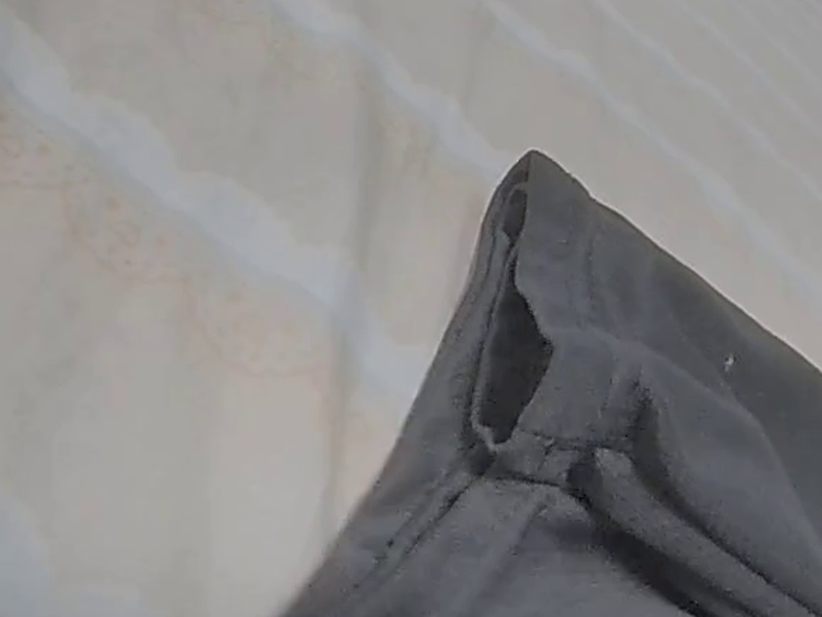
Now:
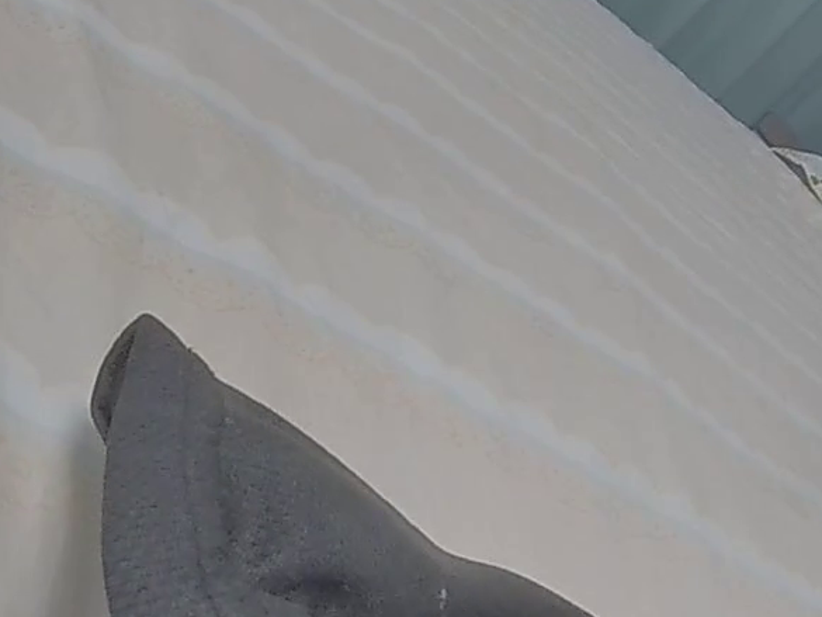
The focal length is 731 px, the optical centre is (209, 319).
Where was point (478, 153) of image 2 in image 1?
[780, 83]
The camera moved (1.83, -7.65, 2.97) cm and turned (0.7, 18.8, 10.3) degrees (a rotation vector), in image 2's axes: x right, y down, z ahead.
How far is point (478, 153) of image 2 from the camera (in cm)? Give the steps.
Same point in image 1: (780, 83)
Lens distortion: too large to triangulate
Depth ≈ 36.6 cm
